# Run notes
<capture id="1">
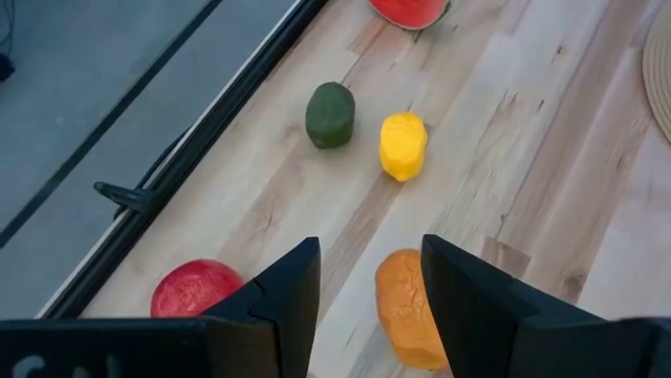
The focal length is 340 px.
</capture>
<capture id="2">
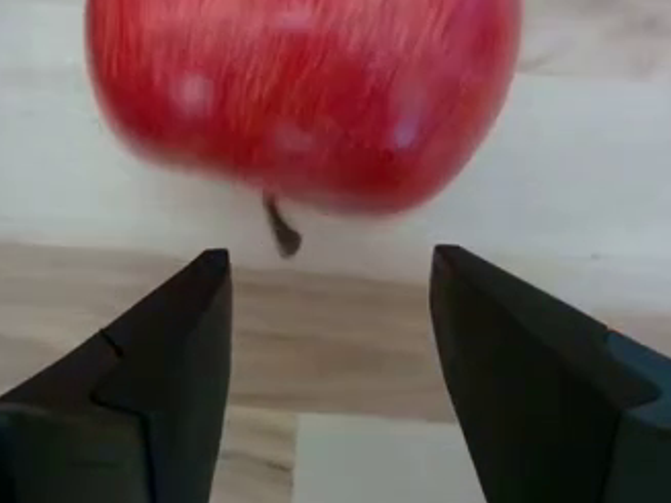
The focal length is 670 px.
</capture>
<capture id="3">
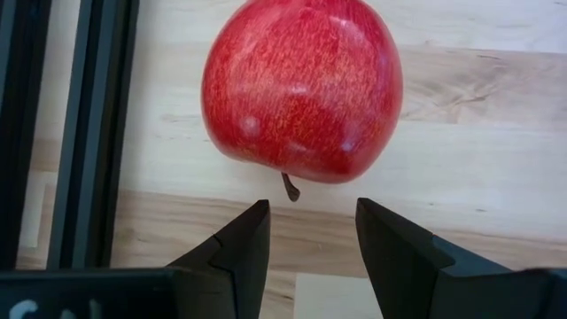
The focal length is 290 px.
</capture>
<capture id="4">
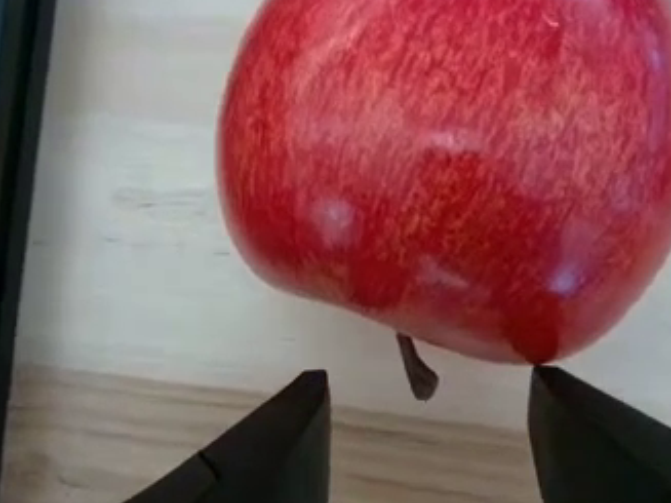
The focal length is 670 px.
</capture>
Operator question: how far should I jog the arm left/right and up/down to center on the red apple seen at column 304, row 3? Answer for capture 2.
left 0.2 in and up 1.7 in
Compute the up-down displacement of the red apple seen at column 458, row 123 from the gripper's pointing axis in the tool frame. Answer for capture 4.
up 1.8 in
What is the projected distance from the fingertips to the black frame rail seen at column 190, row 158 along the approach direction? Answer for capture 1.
11.5 in
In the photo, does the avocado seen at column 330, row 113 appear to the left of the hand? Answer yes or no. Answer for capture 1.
yes
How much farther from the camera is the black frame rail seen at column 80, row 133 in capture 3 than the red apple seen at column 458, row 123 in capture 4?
2.6 in
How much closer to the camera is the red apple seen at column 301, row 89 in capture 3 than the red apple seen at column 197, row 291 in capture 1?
7.2 in
